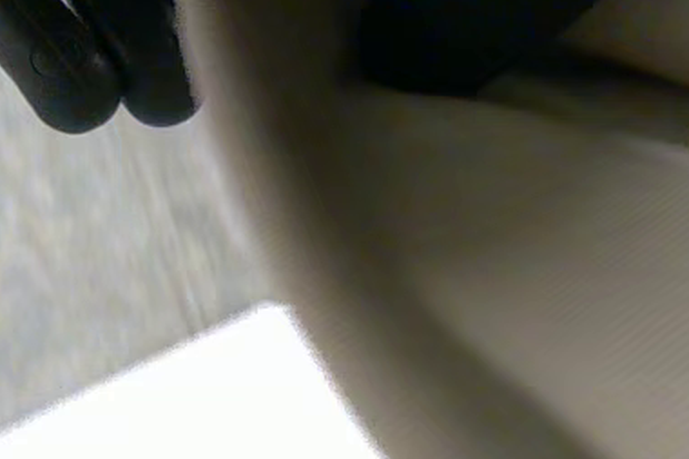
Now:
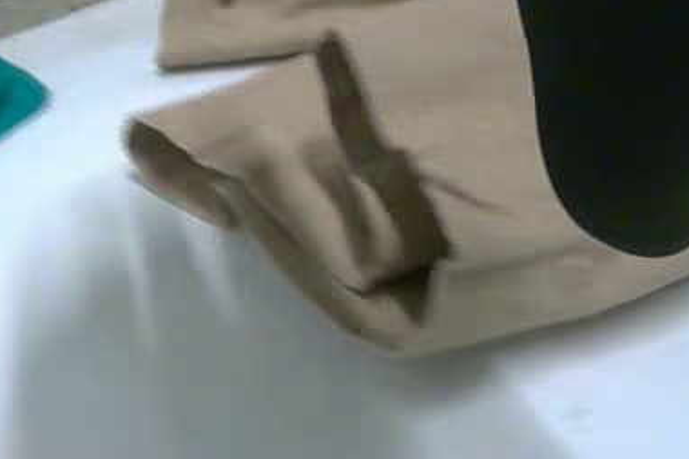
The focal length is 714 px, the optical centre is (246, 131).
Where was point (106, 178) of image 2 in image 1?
out of view
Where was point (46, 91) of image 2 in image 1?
out of view
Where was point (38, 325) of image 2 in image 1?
out of view
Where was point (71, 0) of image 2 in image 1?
out of view
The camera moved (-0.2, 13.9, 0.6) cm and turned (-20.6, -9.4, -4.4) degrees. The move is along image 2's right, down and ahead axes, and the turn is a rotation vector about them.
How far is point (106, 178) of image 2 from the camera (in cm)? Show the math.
Same point in image 1: out of view, so can't triangulate
Depth ≈ 31.3 cm
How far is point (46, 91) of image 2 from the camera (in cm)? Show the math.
Same point in image 1: out of view, so can't triangulate
Depth ≈ 41.8 cm
